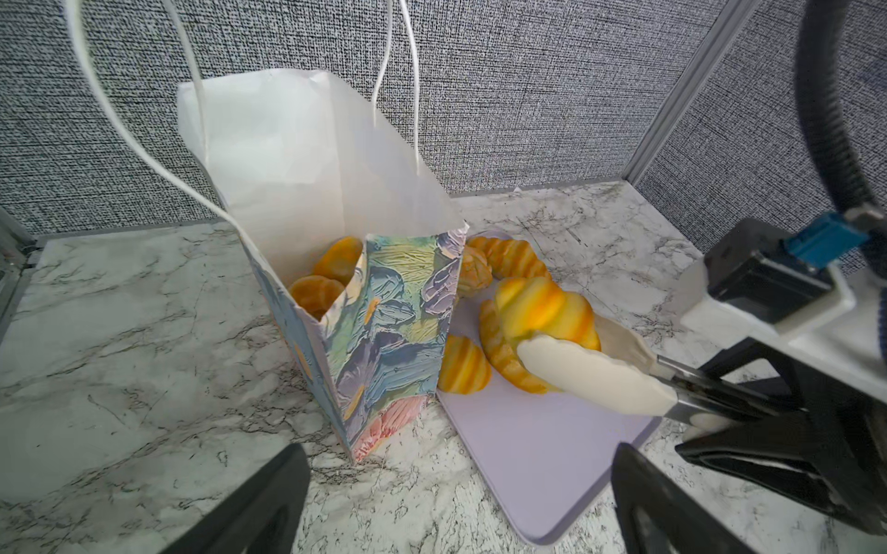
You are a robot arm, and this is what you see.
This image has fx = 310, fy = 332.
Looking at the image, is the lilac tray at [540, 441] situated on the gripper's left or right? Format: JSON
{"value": "right"}
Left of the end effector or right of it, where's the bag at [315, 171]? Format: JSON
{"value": "left"}
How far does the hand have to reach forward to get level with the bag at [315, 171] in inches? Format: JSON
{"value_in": 10.7}
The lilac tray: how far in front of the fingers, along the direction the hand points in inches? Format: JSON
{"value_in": 7.6}
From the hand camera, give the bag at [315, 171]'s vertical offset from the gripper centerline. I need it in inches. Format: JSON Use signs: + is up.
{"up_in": 1.7}
